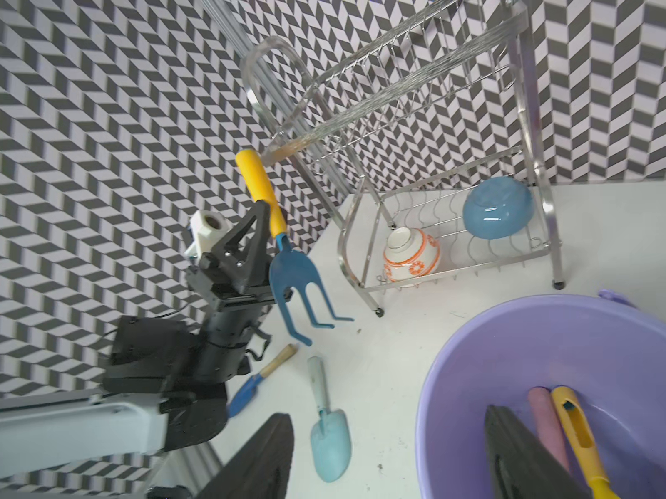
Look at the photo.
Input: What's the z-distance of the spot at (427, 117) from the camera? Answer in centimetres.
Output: Approx. 55.3 cm
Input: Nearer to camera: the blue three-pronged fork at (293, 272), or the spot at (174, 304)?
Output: The blue three-pronged fork at (293, 272)
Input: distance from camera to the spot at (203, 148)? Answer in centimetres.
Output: Approx. 70.4 cm
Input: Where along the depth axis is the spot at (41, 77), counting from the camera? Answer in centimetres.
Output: Approx. 53.8 cm
